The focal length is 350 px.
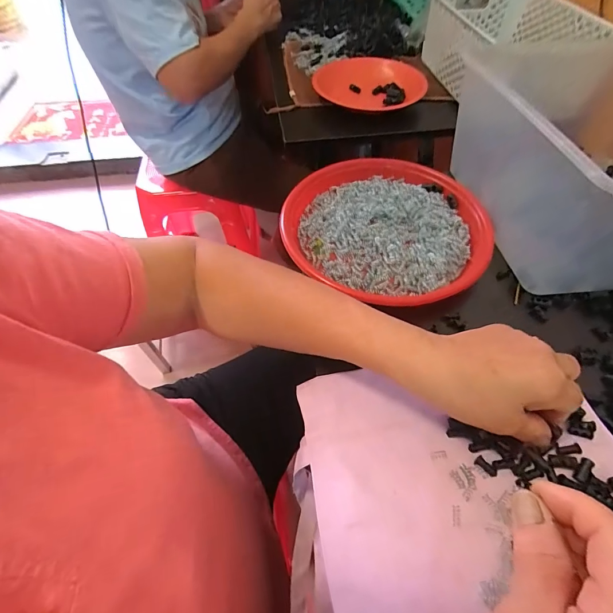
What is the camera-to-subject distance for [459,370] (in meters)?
0.241

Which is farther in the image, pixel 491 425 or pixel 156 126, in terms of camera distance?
pixel 156 126

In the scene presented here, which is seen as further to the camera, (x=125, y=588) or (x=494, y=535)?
(x=494, y=535)

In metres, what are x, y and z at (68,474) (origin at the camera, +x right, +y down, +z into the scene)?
(-0.118, 0.083, 0.172)

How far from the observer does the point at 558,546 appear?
172 millimetres

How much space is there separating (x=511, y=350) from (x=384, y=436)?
118mm

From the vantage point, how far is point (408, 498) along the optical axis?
263 millimetres

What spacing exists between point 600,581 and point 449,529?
0.117 meters

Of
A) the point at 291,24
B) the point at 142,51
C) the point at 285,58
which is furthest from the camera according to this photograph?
the point at 291,24

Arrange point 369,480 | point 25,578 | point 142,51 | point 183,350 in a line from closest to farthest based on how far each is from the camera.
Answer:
point 25,578 → point 369,480 → point 142,51 → point 183,350

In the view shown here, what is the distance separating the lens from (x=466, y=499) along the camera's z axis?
263 millimetres

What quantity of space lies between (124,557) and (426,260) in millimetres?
358

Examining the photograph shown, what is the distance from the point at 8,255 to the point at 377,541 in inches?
11.51

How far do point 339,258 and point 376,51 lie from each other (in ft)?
1.746

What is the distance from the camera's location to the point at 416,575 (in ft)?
0.762

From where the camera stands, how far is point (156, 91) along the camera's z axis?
0.727m

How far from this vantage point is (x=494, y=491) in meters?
0.264

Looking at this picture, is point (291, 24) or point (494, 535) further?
point (291, 24)

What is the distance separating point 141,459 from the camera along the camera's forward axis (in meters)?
0.205

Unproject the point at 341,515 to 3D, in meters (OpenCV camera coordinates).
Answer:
(0.026, 0.155, 0.256)

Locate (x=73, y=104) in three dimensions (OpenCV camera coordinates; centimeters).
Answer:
(-136.1, -117.7, 202.1)

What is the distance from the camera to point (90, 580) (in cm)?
16.8

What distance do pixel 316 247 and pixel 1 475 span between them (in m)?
0.331
